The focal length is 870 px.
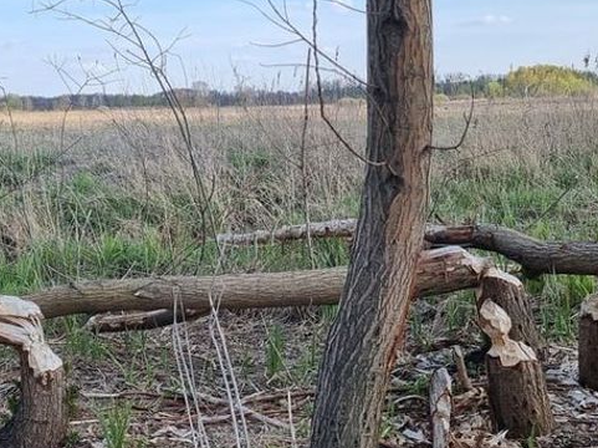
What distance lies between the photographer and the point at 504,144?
9776 millimetres

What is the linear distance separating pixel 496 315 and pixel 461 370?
441mm

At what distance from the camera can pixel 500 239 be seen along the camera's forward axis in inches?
166

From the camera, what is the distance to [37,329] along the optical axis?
3093 millimetres

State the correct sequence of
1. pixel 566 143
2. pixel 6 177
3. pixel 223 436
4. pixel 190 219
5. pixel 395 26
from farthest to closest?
pixel 566 143 > pixel 6 177 > pixel 190 219 > pixel 223 436 > pixel 395 26

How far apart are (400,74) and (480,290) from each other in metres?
1.83

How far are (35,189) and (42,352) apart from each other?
453 cm

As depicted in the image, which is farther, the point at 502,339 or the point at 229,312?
the point at 229,312

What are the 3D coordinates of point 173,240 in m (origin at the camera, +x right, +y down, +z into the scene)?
(-0.89, 0.12, 6.08)

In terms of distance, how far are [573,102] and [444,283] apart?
8723mm

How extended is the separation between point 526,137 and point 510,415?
762 cm

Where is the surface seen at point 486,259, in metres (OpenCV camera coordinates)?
(0.76, 0.15, 3.66)

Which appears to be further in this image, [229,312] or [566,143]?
[566,143]

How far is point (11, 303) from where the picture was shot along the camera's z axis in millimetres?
3178

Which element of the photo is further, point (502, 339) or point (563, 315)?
point (563, 315)

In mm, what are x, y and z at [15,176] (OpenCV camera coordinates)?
(-2425, -413, 7277)

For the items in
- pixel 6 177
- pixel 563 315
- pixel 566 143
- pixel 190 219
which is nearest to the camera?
pixel 563 315

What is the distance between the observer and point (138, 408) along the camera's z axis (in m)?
3.29

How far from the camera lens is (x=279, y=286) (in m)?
3.86

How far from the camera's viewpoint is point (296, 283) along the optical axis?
3.89 meters

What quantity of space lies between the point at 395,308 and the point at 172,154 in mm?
5785

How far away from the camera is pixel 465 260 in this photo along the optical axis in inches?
139

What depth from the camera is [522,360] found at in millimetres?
3046
